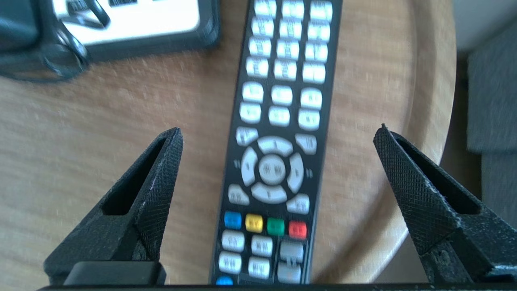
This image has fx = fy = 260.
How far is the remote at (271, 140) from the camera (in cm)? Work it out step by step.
Physical span ≈ 5.2 cm
Endpoints: (230, 136), (324, 147)
Apparent span = √((324 - 230)² + (147 - 136)²) = 95 px
Distance = focal length · physical span / apparent span = 260 · 5.2 / 95 = 14.2 cm
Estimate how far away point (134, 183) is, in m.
0.09
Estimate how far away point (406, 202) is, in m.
0.10
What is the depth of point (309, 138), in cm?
13.8
